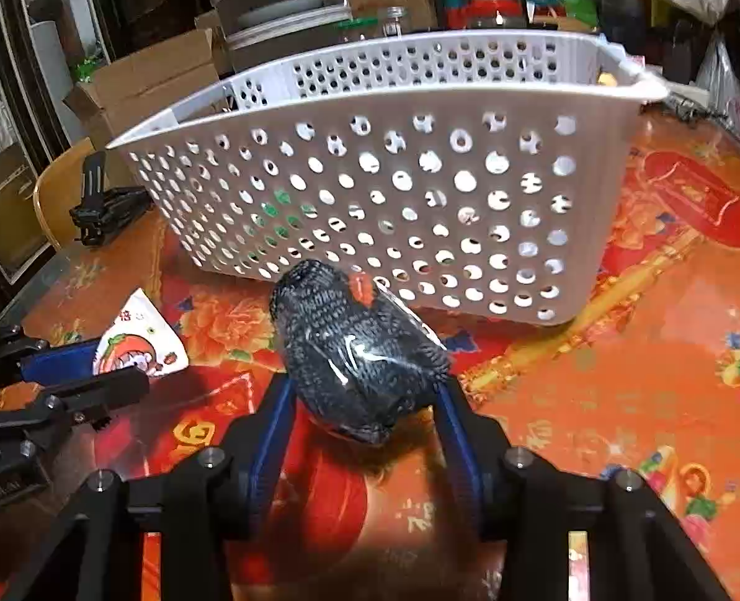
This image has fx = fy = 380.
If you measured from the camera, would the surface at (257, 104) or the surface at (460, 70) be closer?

the surface at (460, 70)

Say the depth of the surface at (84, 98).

353 mm

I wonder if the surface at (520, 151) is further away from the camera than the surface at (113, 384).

no

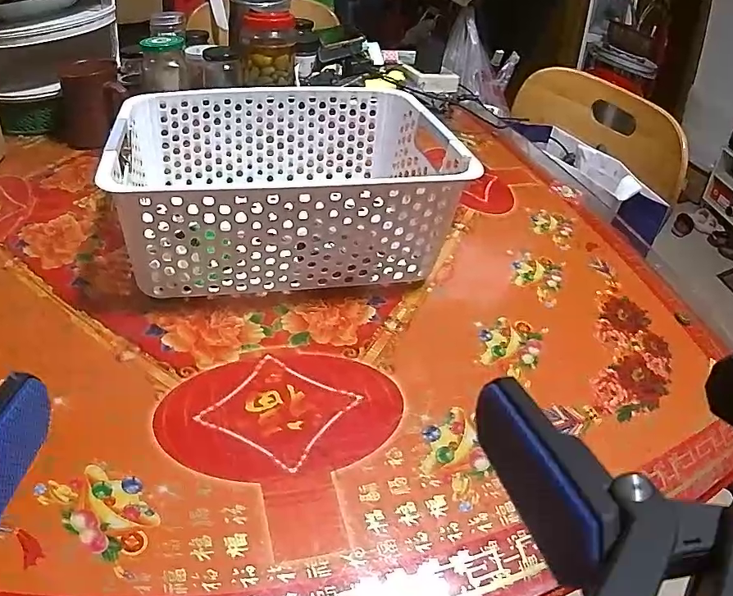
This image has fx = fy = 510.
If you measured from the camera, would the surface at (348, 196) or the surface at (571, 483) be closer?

the surface at (571, 483)

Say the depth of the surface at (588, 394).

406 mm

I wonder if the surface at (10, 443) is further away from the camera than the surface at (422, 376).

no

